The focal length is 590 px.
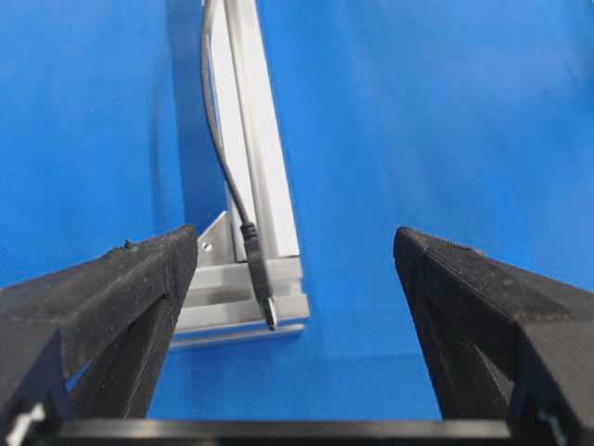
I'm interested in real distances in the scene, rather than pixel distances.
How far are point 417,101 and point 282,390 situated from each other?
204 millimetres

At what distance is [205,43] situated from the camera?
346mm

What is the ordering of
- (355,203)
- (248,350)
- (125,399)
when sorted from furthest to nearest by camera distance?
(355,203), (248,350), (125,399)

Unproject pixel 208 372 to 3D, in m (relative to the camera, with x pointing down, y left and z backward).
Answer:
(0.074, 0.038, -0.286)

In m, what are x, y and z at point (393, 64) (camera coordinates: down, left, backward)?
(-0.103, -0.071, -0.393)

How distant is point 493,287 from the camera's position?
99 mm

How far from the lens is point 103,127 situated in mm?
342

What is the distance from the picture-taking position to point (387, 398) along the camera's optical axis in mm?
290

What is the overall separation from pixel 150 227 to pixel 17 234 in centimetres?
6.8

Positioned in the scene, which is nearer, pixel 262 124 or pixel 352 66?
pixel 262 124

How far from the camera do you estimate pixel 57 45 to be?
366mm

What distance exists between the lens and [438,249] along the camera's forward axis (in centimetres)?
12.7

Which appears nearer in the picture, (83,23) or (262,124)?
(262,124)

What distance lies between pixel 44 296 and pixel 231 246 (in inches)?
7.95

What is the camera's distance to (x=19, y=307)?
8.5 cm

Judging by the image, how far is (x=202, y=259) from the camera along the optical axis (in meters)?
0.29

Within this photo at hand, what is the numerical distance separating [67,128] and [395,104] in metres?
0.20

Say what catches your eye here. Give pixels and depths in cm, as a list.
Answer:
- plug [260,279]: 27.4 cm
